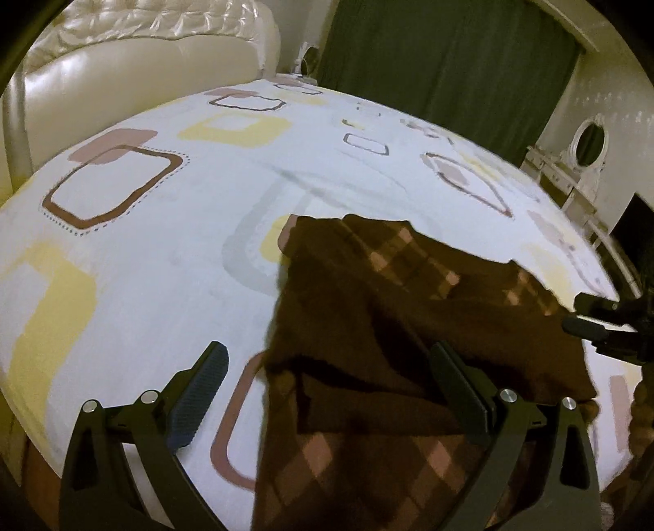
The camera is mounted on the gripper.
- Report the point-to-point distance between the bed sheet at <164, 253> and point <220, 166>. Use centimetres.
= 18.3
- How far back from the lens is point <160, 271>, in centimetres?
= 17.9
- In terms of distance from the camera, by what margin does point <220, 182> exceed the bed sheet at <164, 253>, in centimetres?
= 9.4
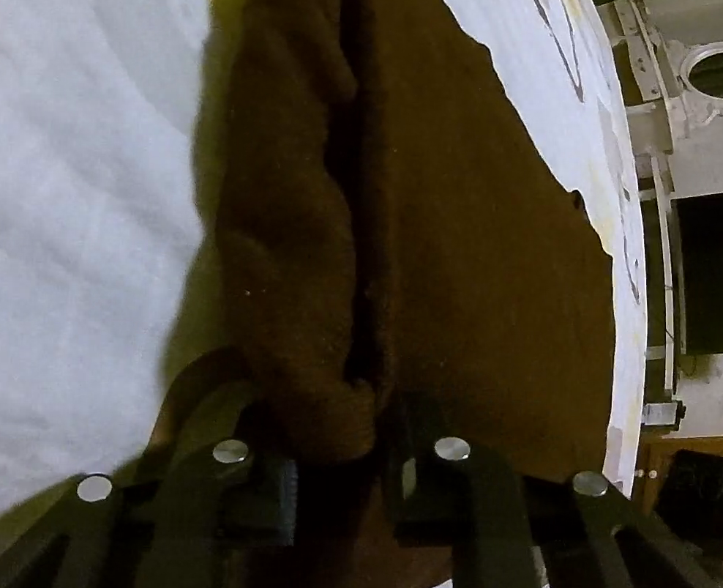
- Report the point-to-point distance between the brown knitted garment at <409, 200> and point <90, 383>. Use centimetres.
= 10.9
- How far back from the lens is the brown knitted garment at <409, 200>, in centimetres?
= 14.5
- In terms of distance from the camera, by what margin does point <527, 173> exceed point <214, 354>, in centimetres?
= 14.4
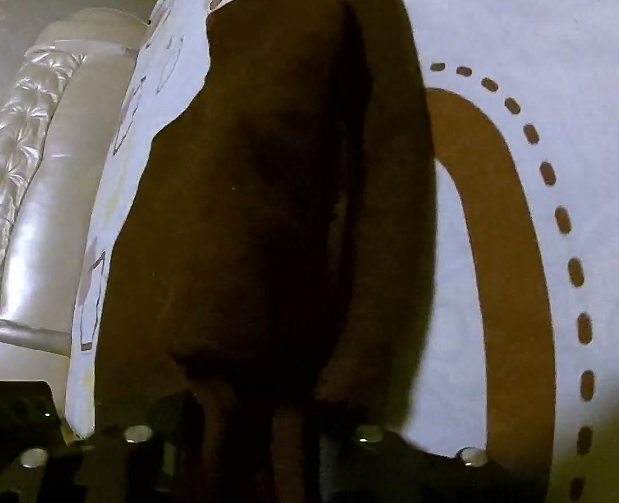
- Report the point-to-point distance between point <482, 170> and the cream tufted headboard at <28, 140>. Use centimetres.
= 143.0
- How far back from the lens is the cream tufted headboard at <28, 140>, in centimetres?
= 94.4
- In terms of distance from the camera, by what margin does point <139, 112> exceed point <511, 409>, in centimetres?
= 61.7
